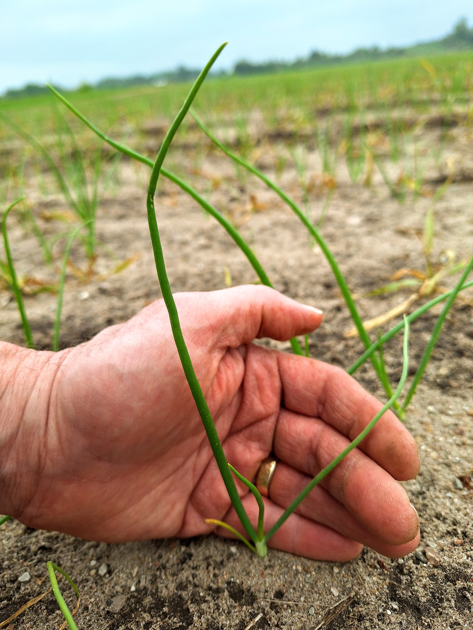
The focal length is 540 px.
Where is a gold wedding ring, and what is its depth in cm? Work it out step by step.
Location: (265, 475)
Opposite edges: (261, 494), (270, 455)
Size in the image = √((270 - 261)² + (494 - 455)²) = 40 px
Actual size ≈ 1.9 cm
Distance = focal length · actual size / size in the image = 540 · 1.9 / 40 = 25.6 cm
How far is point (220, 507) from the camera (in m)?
0.25
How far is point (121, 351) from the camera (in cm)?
23.1
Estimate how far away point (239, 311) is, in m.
0.25
